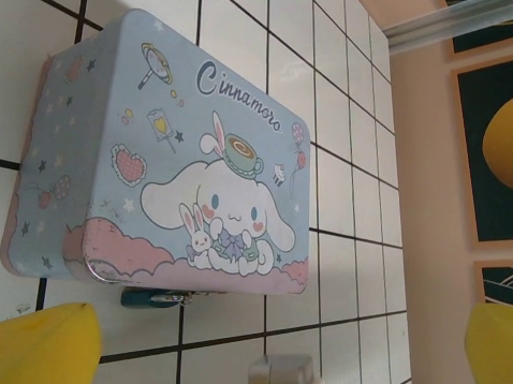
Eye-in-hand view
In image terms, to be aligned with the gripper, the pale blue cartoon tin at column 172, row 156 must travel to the right.
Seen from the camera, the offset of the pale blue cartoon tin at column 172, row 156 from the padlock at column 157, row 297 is 0.017m to the right, 0.080m up and 0.035m back.
